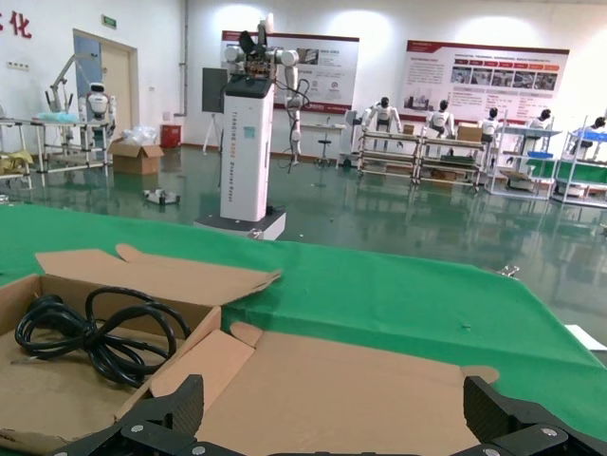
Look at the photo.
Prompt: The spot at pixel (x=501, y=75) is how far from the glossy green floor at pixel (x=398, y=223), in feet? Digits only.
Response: 12.8

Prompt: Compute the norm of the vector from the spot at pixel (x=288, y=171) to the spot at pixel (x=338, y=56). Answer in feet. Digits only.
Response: 7.3

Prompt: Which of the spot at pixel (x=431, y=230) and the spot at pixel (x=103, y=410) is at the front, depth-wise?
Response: spot at pixel (x=103, y=410)

